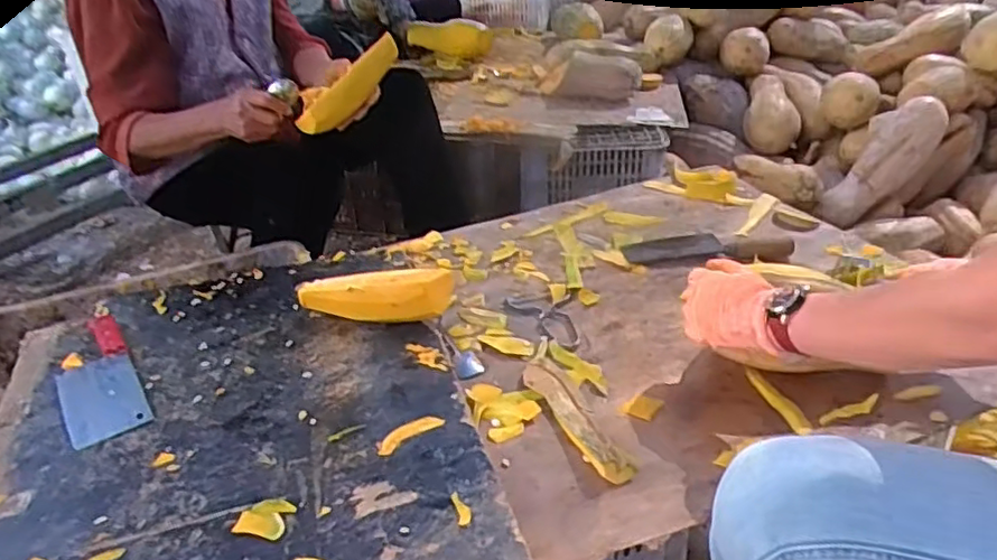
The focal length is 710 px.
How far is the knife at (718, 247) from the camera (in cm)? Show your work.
Opposite edges: (621, 250), (795, 246)
Actual span parallel to the image plane ≈ 26.8 cm
Apparent span = √((795 - 621)² + (250 - 246)²) = 174 px
Distance from the camera = focal length × actual span / apparent span = 710 × 26.8 / 174 = 109.4 cm
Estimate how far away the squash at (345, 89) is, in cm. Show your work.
Opposite edges: (296, 126), (398, 54)
Actual span parallel to the image plane ≈ 18.8 cm
Apparent span = √((398 - 296)² + (126 - 54)²) = 125 px
Distance from the camera = focal length × actual span / apparent span = 710 × 18.8 / 125 = 106.8 cm
